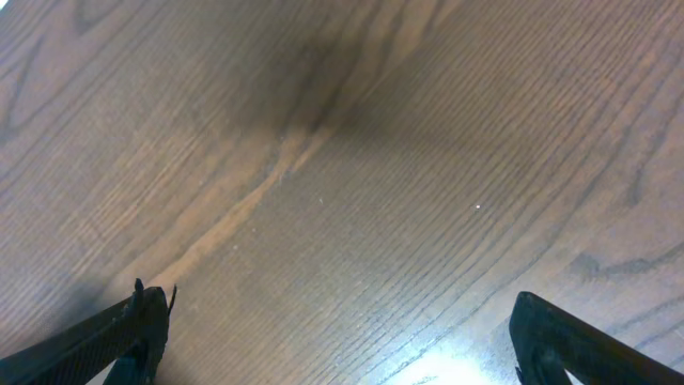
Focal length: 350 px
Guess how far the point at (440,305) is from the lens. 24.5 cm.
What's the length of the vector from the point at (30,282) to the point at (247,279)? 22.6 cm.
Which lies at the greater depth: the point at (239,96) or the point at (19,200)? The point at (19,200).
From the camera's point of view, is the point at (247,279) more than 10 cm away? Yes.
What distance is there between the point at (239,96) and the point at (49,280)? 25.1 cm.
